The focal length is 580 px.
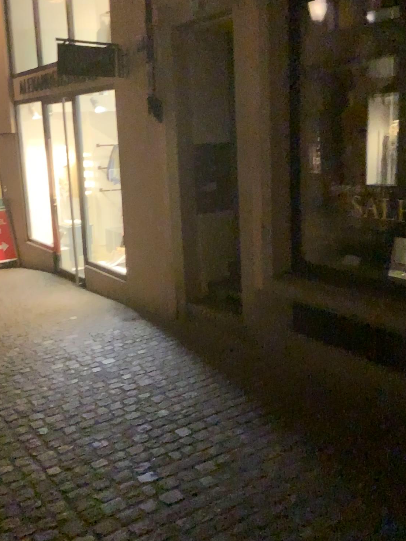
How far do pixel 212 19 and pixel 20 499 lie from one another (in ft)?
12.1

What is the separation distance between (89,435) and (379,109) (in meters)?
2.88

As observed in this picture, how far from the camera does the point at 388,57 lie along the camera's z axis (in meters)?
3.65

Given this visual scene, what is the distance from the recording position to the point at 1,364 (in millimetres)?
4865

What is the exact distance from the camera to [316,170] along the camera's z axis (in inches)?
179

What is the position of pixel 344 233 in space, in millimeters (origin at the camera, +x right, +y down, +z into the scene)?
(1085, -287, 4443)

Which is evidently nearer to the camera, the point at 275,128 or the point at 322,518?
the point at 322,518

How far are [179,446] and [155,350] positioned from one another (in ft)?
5.55

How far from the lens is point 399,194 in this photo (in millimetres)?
4099

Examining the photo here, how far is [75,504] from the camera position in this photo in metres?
2.85

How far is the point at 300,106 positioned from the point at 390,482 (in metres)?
2.84

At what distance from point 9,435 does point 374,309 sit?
2.38m

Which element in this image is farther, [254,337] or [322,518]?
[254,337]

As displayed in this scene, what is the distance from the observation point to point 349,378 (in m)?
3.96

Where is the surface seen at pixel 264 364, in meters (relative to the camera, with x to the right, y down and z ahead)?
(0.47, 0.71, 4.43)

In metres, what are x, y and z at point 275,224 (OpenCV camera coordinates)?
(0.56, -0.35, 4.45)

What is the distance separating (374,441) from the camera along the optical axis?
124 inches

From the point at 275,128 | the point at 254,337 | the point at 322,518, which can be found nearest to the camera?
the point at 322,518

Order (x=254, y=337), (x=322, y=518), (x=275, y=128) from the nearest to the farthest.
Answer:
(x=322, y=518) → (x=275, y=128) → (x=254, y=337)

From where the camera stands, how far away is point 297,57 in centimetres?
424

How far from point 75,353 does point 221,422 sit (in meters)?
1.87

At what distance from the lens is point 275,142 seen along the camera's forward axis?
4.28 metres

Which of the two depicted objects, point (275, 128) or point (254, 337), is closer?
point (275, 128)
